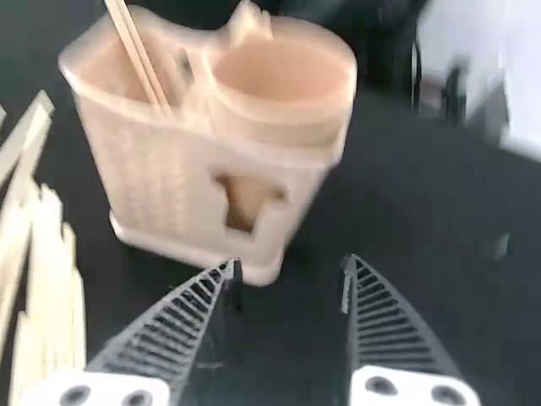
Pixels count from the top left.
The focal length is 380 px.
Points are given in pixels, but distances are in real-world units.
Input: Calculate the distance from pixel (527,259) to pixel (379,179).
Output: 15.1 cm
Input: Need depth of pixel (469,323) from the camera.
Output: 31.1 cm
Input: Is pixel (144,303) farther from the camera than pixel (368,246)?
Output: no
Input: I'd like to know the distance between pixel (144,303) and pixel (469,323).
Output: 25.6 cm
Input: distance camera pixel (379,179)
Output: 38.0 cm
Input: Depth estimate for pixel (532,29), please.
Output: 105.2 cm
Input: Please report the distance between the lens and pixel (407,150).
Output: 40.8 cm
